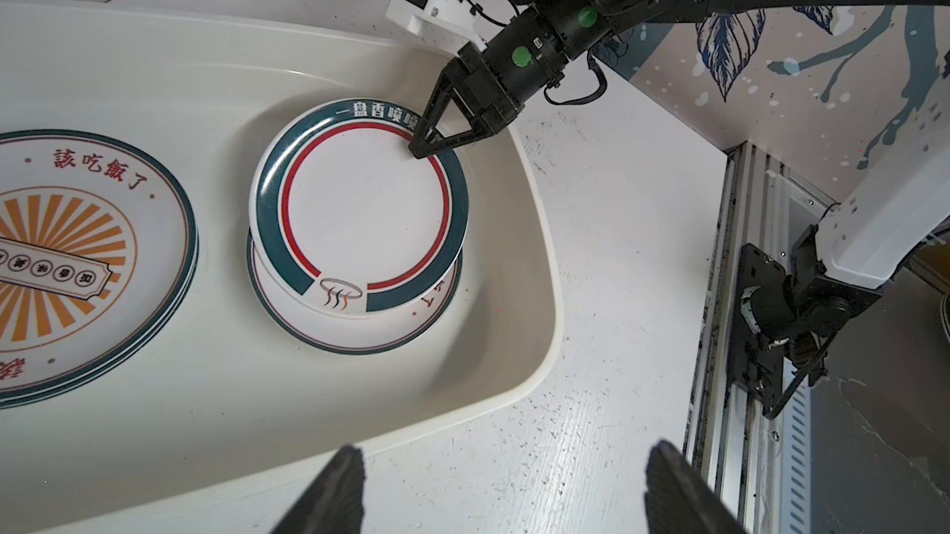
Q1. Which way does the plastic bin @ (213, 403) need to move, left or right, to be horizontally centred in the photo?
(A) left
(B) right
A1. (B)

Q2. gripper needs to avoid the teal-and-red ringed plate @ (361, 215) — move left or right?
(A) right
(B) left
A2. (A)

